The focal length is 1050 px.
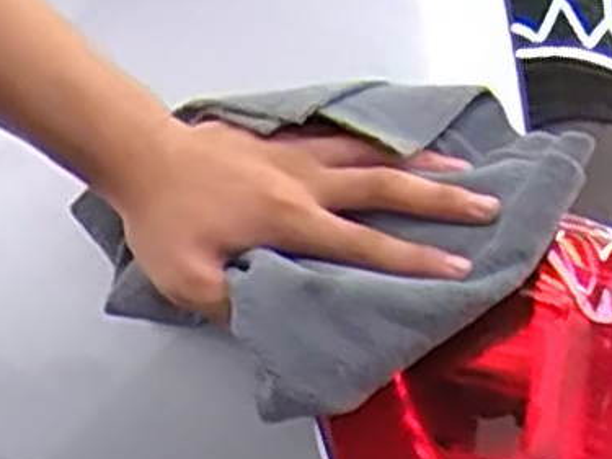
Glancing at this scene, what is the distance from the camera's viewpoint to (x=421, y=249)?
472 mm

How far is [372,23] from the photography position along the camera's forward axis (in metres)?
1.441

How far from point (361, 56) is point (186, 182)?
39.39 inches

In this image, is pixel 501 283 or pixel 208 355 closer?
pixel 501 283

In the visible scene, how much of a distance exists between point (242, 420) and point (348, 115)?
0.514 feet

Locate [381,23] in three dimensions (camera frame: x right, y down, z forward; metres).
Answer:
(0.102, -0.279, 1.420)

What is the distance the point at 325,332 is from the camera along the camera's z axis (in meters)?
0.445

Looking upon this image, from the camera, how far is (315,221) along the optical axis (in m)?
0.485

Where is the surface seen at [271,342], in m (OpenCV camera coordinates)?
(-0.014, 0.048, 0.445)

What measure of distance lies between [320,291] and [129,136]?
0.387ft

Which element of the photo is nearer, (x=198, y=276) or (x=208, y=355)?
(x=198, y=276)

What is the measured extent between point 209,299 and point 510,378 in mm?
143

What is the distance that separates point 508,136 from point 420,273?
118 mm

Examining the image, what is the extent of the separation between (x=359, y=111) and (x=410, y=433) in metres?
0.157

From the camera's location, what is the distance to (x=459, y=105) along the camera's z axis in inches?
20.40

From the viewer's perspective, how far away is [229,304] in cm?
46.5

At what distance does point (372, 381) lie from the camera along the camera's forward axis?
1.490 ft

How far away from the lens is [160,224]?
0.480m

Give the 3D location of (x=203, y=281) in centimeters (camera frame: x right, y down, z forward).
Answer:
(-4.6, 2.3, 47.3)

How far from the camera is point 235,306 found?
46.1 cm
